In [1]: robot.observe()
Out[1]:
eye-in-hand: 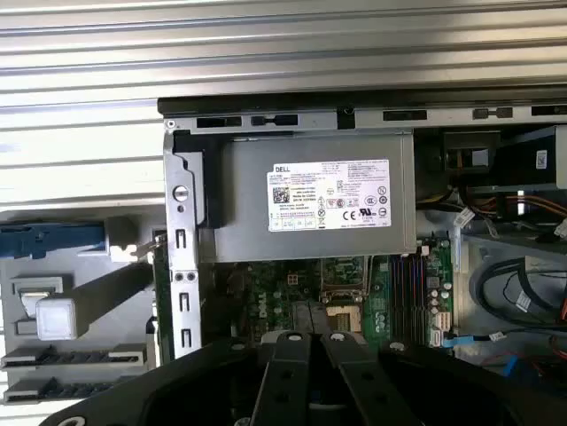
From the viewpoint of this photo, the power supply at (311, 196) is 22.2 centimeters away.
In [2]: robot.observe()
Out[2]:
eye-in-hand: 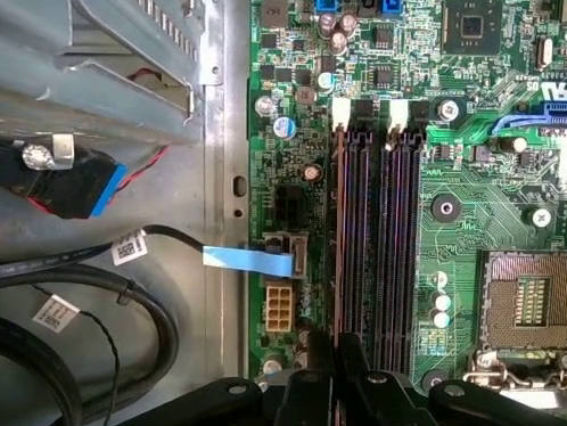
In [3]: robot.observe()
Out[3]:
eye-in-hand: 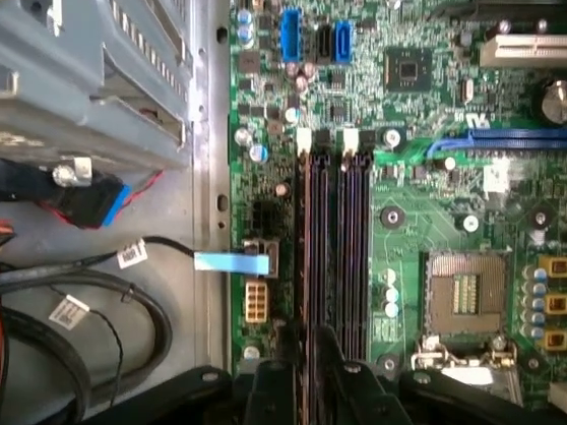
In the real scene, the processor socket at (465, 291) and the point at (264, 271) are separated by 10.4 centimeters, point to point.
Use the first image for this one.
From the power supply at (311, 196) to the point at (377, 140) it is 5.4 centimeters.
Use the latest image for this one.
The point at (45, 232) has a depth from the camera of 20.7 centimeters.
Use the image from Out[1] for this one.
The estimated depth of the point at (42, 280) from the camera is 36.3 centimeters.
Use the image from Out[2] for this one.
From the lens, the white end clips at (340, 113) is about 16.2 centimeters away.
